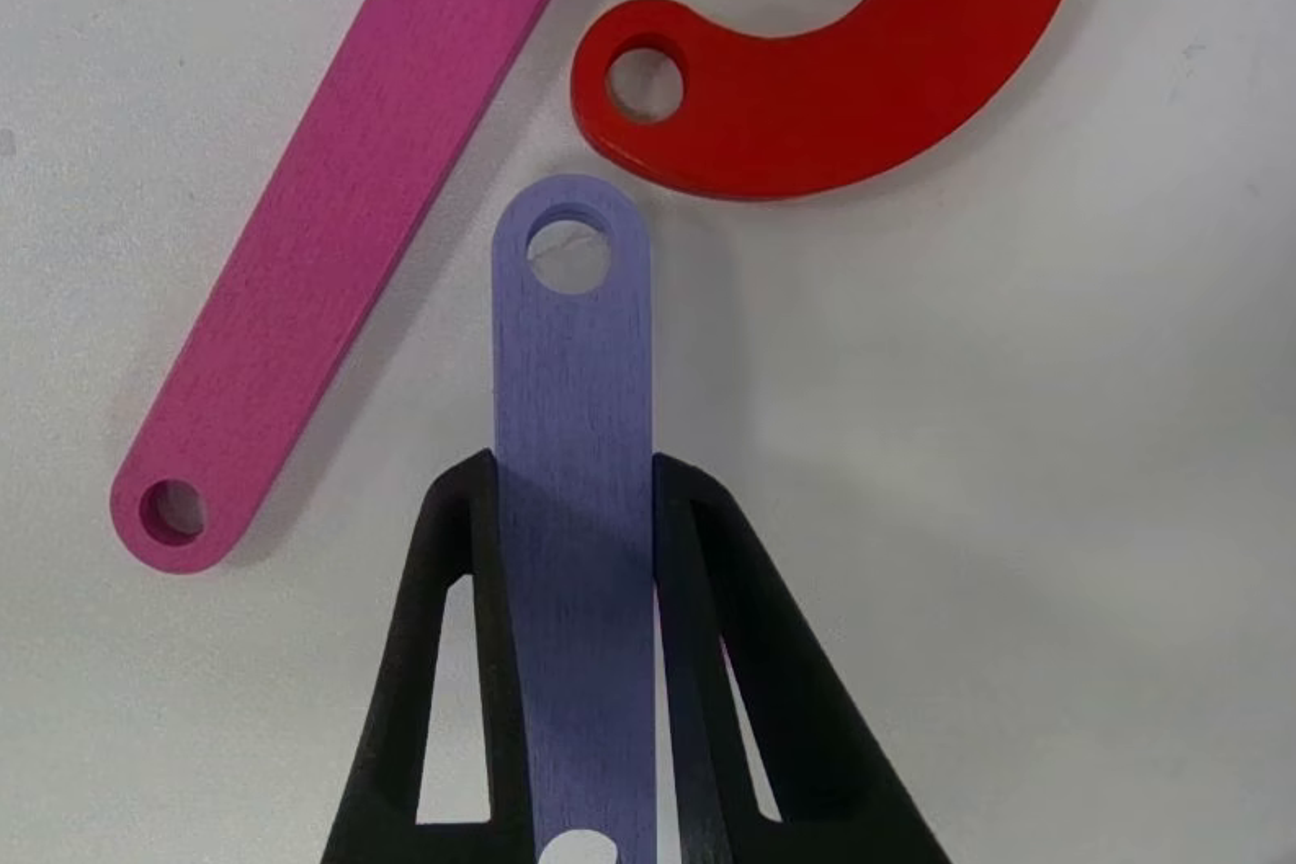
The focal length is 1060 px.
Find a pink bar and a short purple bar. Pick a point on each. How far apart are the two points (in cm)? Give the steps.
Pink bar: pixel (344, 244), depth ≈ 13.1 cm
Short purple bar: pixel (572, 343), depth ≈ 11.8 cm
Difference across the image ≈ 3.1 cm
Depth difference = 13.1 - 11.8 = 1.3 cm
Straight-line distance = √(difference across the image² + depth difference²) = √(3.1² + 1.3²) = 3.4 cm
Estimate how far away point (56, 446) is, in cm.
14.5
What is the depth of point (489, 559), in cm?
11.2
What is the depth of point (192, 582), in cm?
14.8
